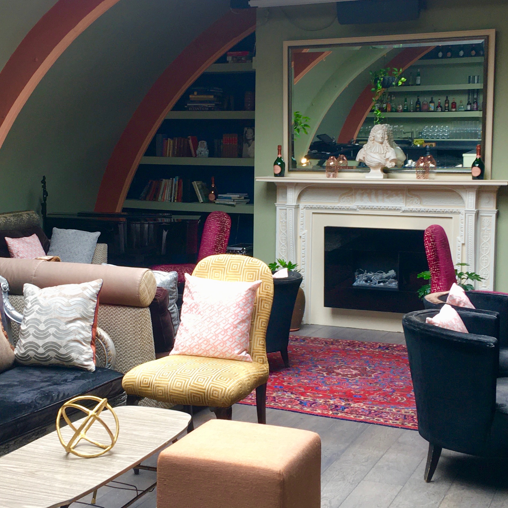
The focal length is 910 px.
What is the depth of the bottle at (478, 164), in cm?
743.9
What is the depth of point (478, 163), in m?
7.386
